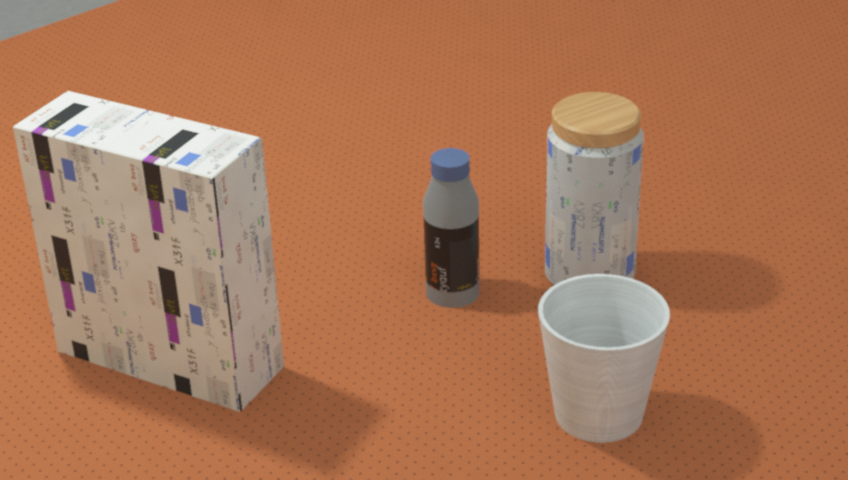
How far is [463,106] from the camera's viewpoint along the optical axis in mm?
1476

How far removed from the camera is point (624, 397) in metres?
1.016

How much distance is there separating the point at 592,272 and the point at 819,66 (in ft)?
1.628

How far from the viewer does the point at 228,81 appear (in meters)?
1.536

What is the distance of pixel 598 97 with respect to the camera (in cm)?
115.4

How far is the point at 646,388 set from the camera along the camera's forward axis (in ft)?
3.369

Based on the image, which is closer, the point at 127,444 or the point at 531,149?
the point at 127,444

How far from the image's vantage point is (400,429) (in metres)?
1.061

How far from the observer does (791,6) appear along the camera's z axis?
1657 mm

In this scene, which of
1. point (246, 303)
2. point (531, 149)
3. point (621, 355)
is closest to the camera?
point (621, 355)

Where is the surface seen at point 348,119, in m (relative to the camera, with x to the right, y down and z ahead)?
(-0.075, -0.119, 1.459)

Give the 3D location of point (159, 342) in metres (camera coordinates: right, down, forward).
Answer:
(-0.194, 0.075, 1.085)

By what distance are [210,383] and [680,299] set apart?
38.2 centimetres

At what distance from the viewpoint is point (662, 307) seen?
40.35 inches

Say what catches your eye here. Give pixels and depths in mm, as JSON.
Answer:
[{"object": "jar", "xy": [593, 186], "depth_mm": 1129}, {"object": "bottle", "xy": [451, 231], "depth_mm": 1146}]

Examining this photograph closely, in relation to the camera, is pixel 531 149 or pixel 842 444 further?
pixel 531 149

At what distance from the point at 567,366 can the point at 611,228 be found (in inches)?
7.09

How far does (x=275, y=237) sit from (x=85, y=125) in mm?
276
